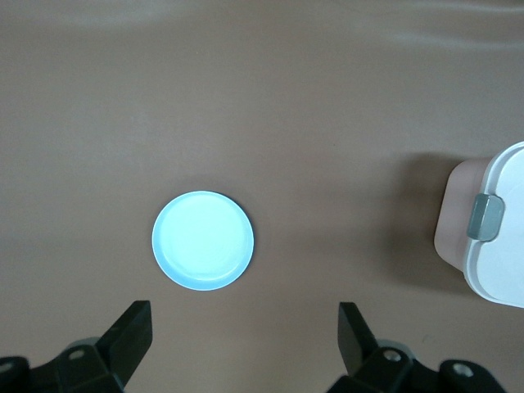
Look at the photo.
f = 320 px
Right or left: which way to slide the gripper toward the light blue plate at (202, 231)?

left

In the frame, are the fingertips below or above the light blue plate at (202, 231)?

below

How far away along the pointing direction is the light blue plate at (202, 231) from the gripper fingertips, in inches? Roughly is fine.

17 inches

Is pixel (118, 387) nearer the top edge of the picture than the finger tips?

no

